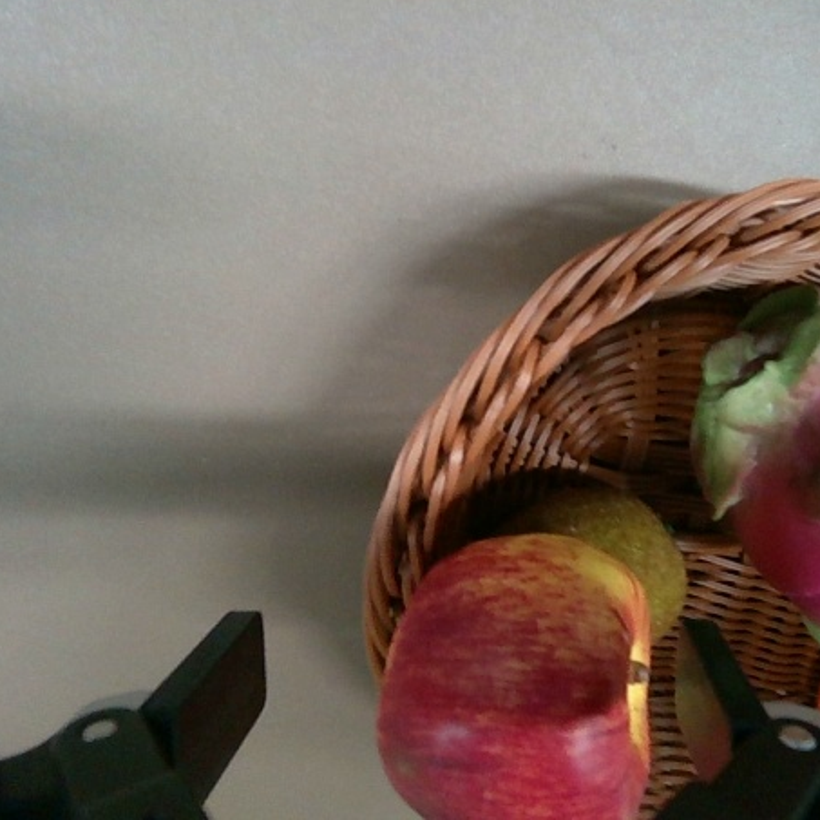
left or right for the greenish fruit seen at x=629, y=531 Right.
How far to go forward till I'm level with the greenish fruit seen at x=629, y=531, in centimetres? 4.7 centimetres.
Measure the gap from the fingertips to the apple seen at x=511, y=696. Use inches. 0.9 inches.
